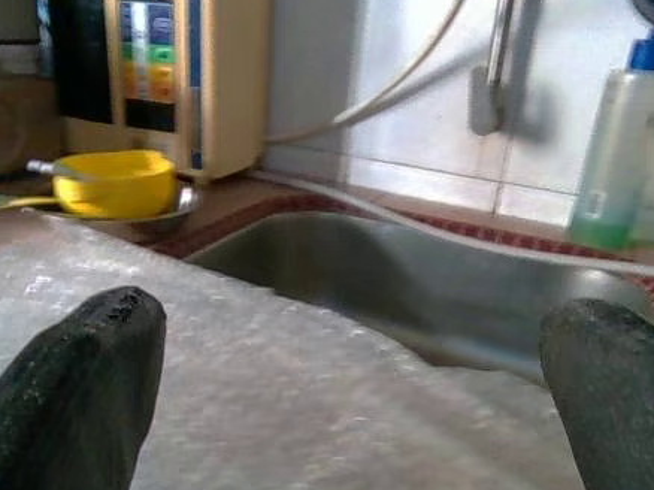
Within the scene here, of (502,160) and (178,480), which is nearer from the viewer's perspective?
(178,480)

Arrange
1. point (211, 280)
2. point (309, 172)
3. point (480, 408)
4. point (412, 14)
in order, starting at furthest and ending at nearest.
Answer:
point (309, 172)
point (412, 14)
point (211, 280)
point (480, 408)

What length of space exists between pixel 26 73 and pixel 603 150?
618 millimetres

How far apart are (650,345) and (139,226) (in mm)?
491

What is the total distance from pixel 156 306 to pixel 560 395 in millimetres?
67

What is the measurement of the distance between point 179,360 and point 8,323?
114mm

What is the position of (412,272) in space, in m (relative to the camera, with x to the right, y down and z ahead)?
(0.097, 0.032, 0.692)

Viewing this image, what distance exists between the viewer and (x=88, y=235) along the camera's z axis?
435 mm

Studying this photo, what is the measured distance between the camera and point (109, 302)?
0.087 metres

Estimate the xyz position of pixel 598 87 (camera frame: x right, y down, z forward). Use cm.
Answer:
(28.4, -16.5, 65.4)

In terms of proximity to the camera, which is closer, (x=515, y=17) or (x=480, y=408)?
(x=480, y=408)

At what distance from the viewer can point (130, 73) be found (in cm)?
66.9

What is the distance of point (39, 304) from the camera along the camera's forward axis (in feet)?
1.191

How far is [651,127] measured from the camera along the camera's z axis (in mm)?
590

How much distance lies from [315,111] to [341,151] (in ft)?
0.201

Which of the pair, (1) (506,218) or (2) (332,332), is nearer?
(2) (332,332)

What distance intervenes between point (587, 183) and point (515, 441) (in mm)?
425

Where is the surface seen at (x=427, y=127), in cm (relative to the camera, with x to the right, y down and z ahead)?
(11.9, -14.0, 73.5)

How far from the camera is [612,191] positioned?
2.017 ft

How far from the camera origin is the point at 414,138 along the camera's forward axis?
2.444 feet

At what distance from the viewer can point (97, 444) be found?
6.9cm

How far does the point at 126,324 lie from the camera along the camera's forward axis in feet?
0.269

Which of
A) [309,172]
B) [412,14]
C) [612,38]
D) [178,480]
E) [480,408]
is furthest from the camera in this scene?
[309,172]
